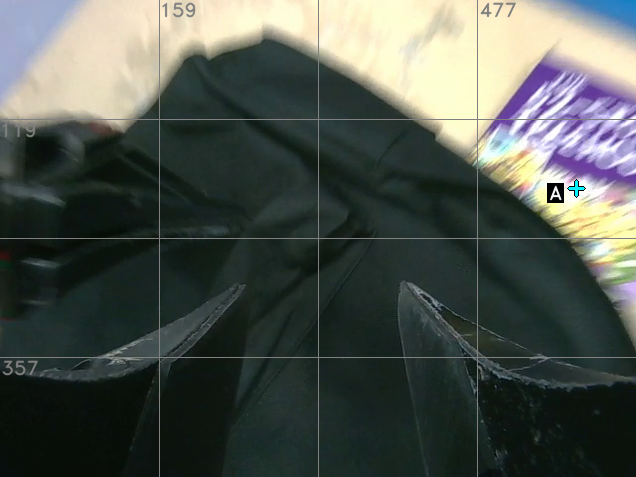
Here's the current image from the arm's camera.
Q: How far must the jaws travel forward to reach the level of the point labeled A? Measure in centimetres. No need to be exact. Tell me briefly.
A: Approx. 9 cm.
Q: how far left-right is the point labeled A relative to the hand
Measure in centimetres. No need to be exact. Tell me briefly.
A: Best guess: 15 cm right.
